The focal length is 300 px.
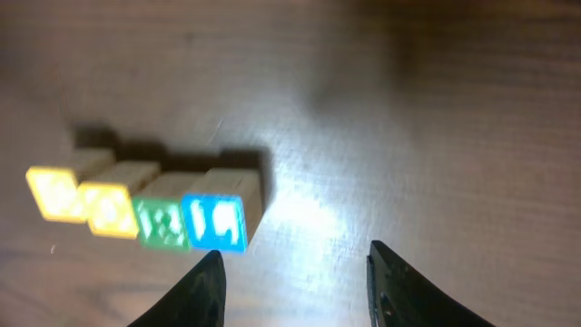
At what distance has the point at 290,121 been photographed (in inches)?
5.74

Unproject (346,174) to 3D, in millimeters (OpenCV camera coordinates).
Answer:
(30, 6, 151)

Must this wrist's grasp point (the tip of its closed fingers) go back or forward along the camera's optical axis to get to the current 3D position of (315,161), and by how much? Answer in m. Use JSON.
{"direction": "forward", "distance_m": 0.057}

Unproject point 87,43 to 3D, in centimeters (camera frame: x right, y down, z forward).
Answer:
(-10.4, -6.2, 15.1)

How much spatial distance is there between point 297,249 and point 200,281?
11.1cm

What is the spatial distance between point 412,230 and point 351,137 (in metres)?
0.061

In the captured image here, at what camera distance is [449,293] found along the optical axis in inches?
6.57

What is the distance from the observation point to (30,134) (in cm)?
18.4

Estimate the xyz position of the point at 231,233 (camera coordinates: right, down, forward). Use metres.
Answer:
(-0.027, 0.034, 0.142)

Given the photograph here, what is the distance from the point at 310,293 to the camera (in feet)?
0.618

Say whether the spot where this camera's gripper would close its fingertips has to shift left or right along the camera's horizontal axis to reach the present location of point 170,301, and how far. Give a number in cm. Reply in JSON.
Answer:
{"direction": "left", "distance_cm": 2.5}

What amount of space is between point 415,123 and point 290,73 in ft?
0.203

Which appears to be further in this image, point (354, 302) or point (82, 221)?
point (82, 221)

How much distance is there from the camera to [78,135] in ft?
0.579

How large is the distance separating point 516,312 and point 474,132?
0.111 metres

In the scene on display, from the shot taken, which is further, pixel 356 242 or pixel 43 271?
pixel 43 271

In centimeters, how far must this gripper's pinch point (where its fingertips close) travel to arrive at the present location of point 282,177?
7.0

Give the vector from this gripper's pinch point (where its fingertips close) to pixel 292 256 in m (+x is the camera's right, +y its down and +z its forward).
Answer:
(0.003, 0.023, 0.085)

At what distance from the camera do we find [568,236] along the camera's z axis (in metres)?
0.140

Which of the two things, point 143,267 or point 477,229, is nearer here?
point 477,229

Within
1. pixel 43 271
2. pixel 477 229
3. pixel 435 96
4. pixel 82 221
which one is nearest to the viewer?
pixel 435 96

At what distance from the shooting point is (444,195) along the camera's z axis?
0.145 m

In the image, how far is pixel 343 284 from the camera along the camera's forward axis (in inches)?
7.08

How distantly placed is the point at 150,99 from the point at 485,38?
0.520 ft

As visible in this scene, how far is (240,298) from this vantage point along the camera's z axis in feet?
0.668

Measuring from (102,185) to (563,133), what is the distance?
21.3cm

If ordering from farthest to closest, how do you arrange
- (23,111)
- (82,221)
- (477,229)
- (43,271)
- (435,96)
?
(43,271), (82,221), (23,111), (477,229), (435,96)
